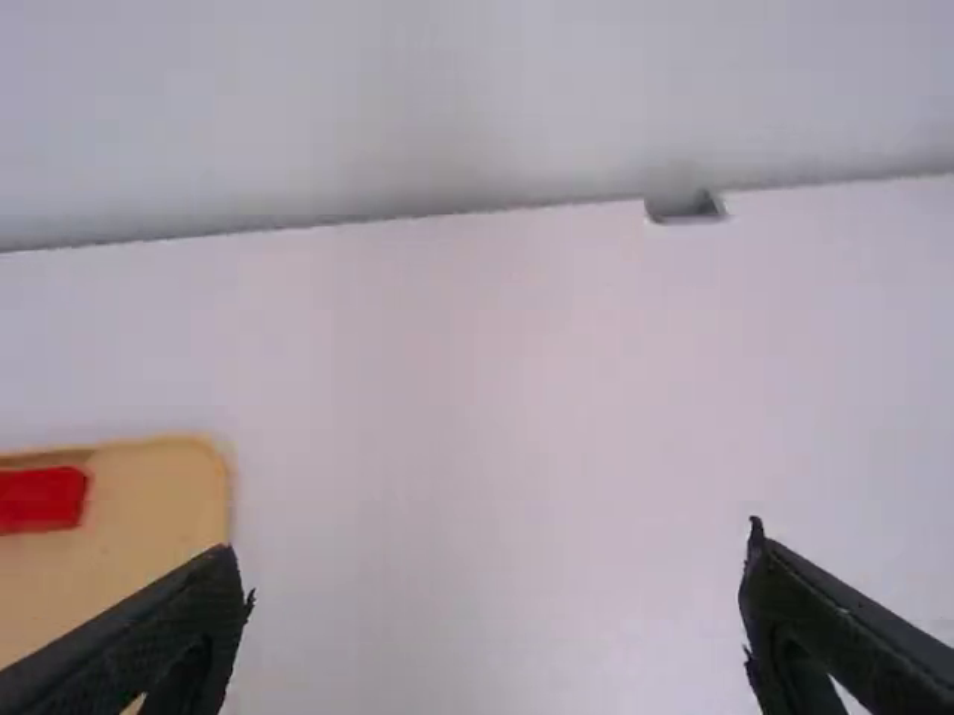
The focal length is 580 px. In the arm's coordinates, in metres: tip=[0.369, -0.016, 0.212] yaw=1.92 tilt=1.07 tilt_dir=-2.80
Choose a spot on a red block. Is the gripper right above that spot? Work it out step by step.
Red block: at (40, 499)
Where the gripper would land: (490, 707)
Error right in the picture: about -0.251 m
Error up in the picture: about 0.099 m
Picture right, in the arm's axes = (cos(yaw), sin(yaw)) = (cos(1.92), sin(1.92)) = (-0.342, 0.940)
Picture up, in the arm's axes = (-sin(yaw), cos(yaw)) = (-0.940, -0.342)
Move = error right * picture right + error up * picture up = -0.251 * (-0.342, 0.940) + 0.099 * (-0.940, -0.342) = (-0.007, -0.270) m
Goal = tip + move = (0.369, -0.016) + (-0.007, -0.270) = (0.362, -0.286) m
Distance to move = sqrt((-0.007)^2 + (-0.270)^2) = 0.270 m
Lined up (within 0.02 m)? 0.270 >= 0.02, so no
